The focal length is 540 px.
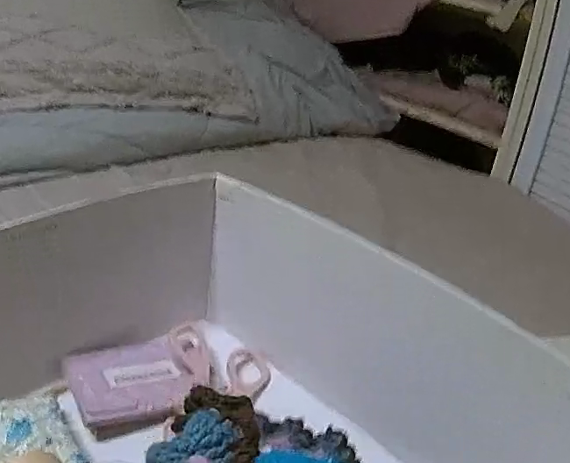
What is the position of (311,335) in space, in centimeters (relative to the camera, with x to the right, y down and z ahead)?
(1.7, 6.4, 33.2)

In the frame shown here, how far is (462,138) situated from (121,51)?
0.687 metres

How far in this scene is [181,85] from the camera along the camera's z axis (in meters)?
0.852

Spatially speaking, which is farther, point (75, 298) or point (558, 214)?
point (558, 214)

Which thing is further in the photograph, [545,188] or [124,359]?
[545,188]

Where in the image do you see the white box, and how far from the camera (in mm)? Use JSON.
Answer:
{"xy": [414, 317], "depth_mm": 275}

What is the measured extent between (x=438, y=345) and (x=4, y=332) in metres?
0.239

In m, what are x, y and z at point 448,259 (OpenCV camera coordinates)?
(0.200, 0.026, 0.646)

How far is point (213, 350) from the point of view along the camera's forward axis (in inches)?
14.40

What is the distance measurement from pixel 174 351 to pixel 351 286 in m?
0.129

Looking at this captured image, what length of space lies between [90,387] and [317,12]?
1125 mm

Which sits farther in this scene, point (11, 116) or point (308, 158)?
point (308, 158)

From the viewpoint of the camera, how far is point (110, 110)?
771 millimetres

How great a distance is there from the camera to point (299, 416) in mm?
321

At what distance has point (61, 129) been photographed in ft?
2.334

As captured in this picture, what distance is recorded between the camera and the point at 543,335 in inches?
20.25

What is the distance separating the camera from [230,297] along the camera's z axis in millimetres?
380

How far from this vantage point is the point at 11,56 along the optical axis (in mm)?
697
